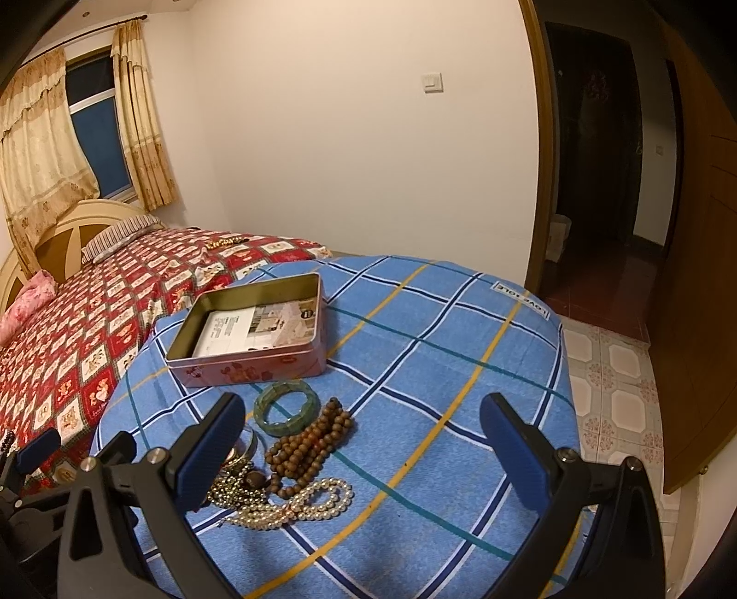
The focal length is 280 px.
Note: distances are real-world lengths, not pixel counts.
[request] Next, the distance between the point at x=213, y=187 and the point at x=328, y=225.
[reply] Estimated: 131cm.
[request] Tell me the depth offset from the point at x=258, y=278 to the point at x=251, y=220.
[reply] That's about 162cm.
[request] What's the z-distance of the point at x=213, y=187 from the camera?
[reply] It's roughly 208cm from the lens.
